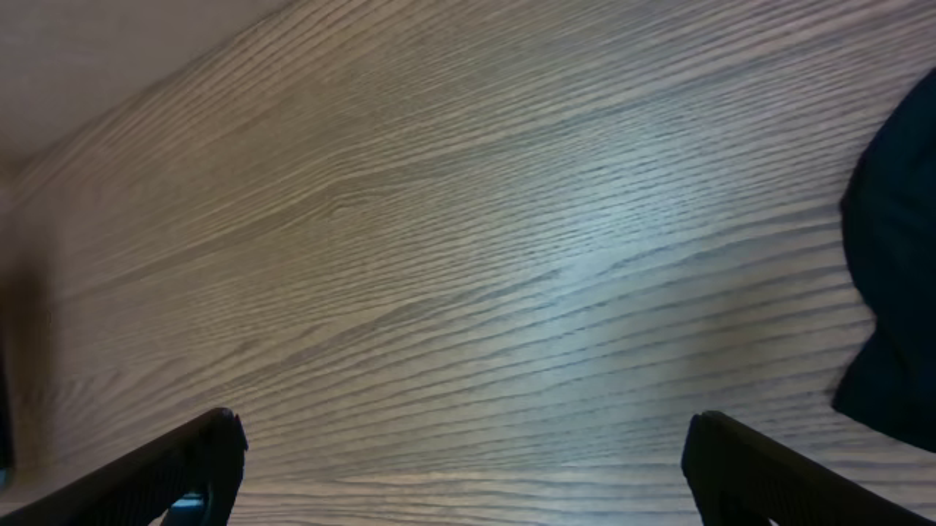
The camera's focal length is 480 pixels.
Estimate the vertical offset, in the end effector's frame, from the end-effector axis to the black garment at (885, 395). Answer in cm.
Down 8.4cm.
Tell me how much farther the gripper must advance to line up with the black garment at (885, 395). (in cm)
Approx. 11.1cm.
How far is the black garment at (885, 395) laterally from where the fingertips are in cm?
Right 20.6cm.
